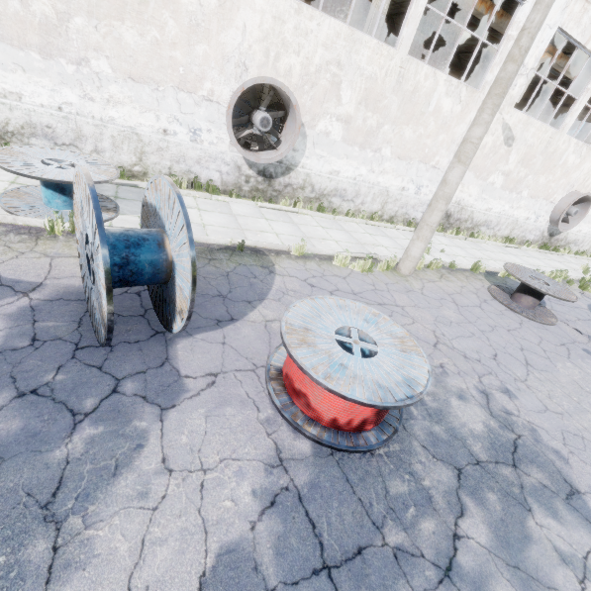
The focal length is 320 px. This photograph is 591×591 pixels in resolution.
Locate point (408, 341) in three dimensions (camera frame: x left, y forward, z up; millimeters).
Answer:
(-1650, 4596, -665)

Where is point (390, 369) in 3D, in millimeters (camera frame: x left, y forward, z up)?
(-1185, 3920, -924)

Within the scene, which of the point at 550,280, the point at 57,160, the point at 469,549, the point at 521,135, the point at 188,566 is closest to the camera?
the point at 188,566

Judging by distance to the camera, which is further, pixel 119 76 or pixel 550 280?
pixel 550 280

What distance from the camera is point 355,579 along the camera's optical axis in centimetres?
278

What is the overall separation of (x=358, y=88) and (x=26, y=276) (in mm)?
10244

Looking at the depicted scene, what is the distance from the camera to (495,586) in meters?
3.03

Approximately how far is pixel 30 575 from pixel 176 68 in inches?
393

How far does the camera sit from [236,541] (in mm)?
2778

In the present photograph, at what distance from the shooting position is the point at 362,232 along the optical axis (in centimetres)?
1148

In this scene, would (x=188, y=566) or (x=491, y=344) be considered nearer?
(x=188, y=566)

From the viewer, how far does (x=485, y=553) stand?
3.26 metres

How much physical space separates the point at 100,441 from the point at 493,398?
5864 mm

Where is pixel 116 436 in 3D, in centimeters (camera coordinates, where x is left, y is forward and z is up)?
(182, 324, -143)

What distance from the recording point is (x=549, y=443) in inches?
193

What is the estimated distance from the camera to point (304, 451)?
144 inches

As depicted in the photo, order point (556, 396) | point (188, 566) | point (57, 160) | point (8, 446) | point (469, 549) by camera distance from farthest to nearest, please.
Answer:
1. point (57, 160)
2. point (556, 396)
3. point (469, 549)
4. point (8, 446)
5. point (188, 566)

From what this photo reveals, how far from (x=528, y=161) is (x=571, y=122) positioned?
2309 millimetres

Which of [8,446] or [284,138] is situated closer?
[8,446]

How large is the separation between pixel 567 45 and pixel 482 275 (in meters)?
17.3

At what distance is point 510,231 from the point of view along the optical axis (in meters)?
17.0

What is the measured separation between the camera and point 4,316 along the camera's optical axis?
409cm

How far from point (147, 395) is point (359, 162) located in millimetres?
10752
